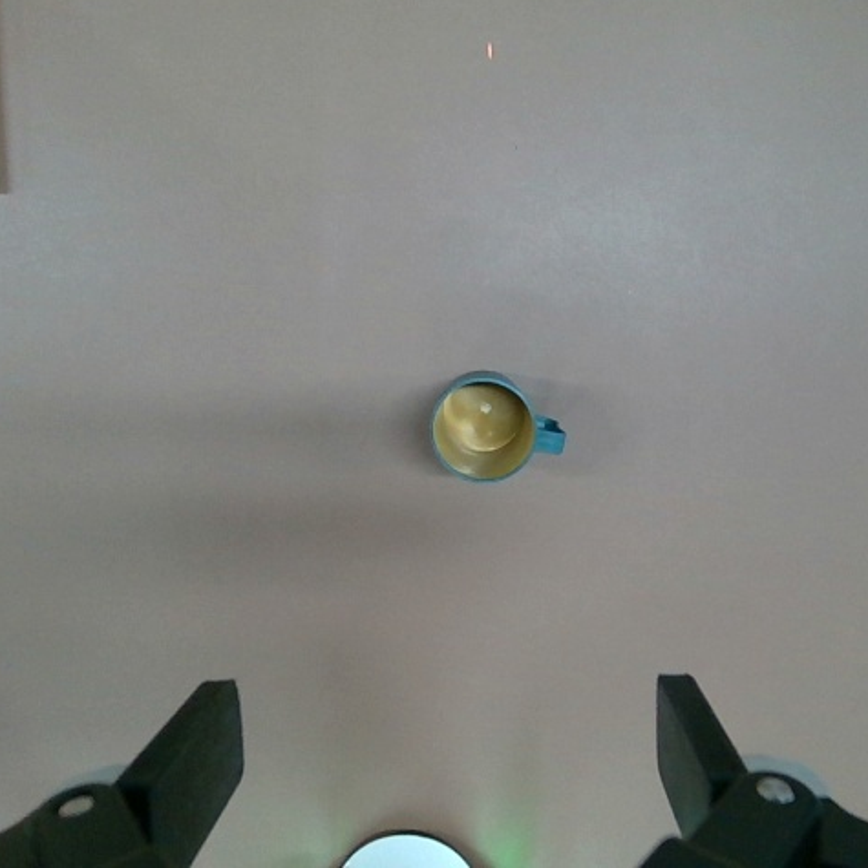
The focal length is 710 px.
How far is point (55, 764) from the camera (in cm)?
70.0
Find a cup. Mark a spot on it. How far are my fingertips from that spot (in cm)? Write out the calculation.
Where the fingertips would meet: pixel (449, 689), depth ≈ 16.4 cm
Cup: pixel (488, 430), depth ≈ 63.3 cm
Ahead = object depth − fingertip depth = 63.3 − 16.4 = 46.9 cm
Right of the fingertips ≈ 0.4 cm
Down from the fingertips ≈ -6.2 cm
Straight-line distance = √(ahead² + right² + down²) = √(46.9² + 0.4² + (-6.2)²) = 47.3 cm
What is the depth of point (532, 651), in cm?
67.6
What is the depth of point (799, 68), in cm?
57.7
